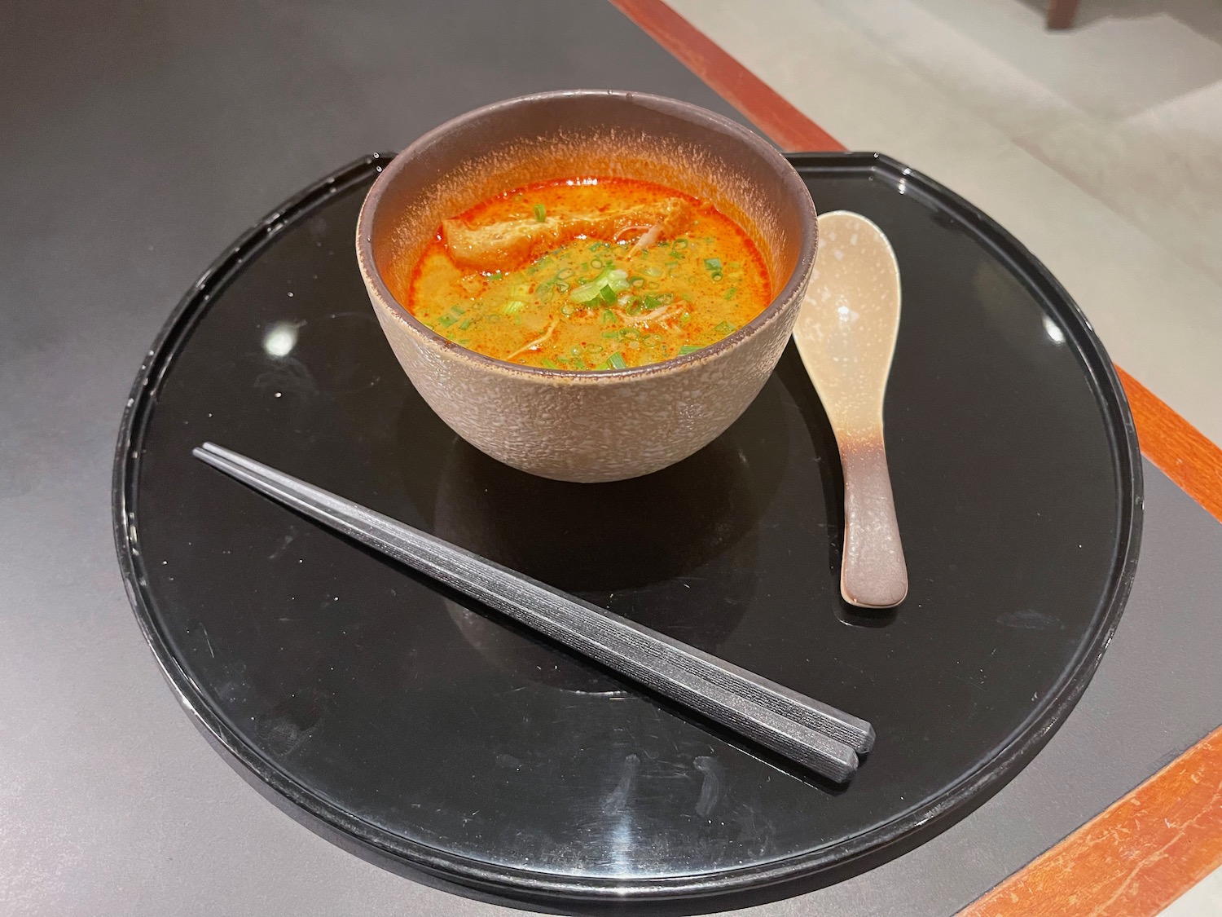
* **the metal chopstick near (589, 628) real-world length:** 19.5 centimetres
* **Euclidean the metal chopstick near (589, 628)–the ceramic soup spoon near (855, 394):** 12.4 centimetres
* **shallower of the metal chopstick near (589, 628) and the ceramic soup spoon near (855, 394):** The metal chopstick
